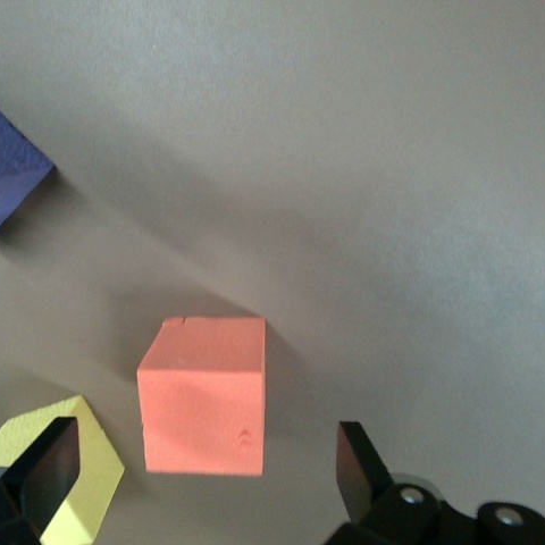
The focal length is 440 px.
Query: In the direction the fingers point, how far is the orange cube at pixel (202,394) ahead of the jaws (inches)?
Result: 1.8 inches.
